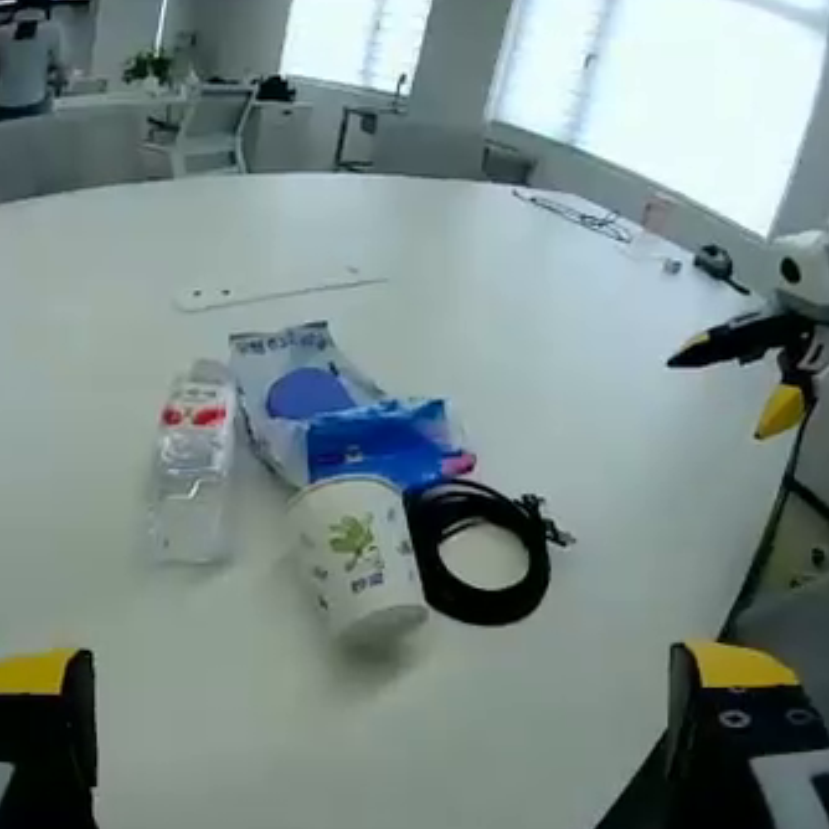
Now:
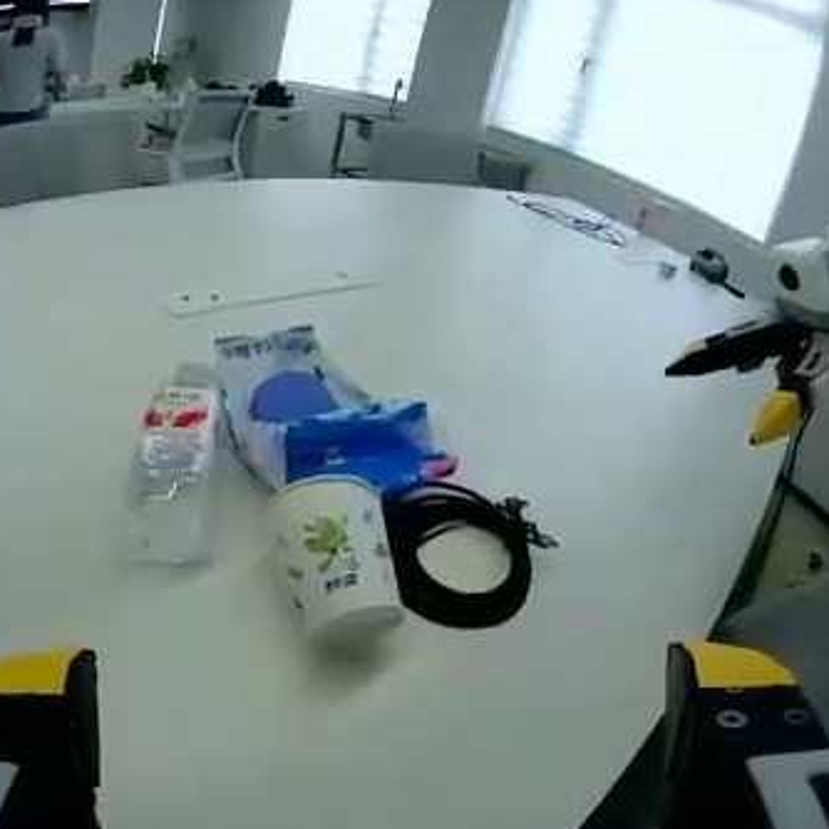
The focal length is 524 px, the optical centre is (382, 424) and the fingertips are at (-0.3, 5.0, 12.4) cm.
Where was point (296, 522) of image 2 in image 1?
[321, 522]
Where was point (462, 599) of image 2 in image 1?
[483, 596]
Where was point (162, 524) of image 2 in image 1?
[183, 524]
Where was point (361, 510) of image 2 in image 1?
[385, 508]
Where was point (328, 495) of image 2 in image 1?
[352, 494]
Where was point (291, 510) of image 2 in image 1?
[316, 509]
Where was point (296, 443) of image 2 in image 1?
[317, 441]
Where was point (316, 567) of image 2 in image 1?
[342, 566]
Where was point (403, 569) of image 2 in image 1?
[425, 567]
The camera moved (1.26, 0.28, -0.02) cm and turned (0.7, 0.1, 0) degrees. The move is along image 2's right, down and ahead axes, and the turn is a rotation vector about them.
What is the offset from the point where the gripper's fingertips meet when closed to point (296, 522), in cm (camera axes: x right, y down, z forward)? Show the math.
In image 1: (321, 522)
Lens distortion: small
Without the rotation = (321, 522) rotated by (-0.7, -0.1, 0) degrees = (320, 529)
Parallax in x = 320 - 296 = 24 px
Pixels from centre = 320 - 382 = -62 px
Depth = (focal length * move right - pixels from centre * move ahead) / parallax = (524 * 1.26 - (-62) * (-0.02)) / 24 = (660.24 - 1.24) / 24 = 659 / 24 = 27.5 cm
Right of the camera ≈ -4.6 cm
Down from the camera ≈ 5.3 cm
From the fingertips = (right, down, depth) - fingertips = (-4.6, 5.3, 27.5) - (-0.3, 5.0, 12.4) = (-4.3, 0.3, 15.1) cm
Between the fingers? no
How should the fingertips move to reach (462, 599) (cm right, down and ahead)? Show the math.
In image 1: (483, 596)
Lens distortion: too large to triangulate
Depth by eye ≈ 31.4 cm
Right of the camera ≈ 5.1 cm
Down from the camera ≈ 11.0 cm
From the fingertips = (right, down, depth) - fingertips = (5.1, 11.0, 31.4) - (-0.3, 5.0, 12.4) = (5.4, 6.0, 19.0) cm
Between the fingers? no
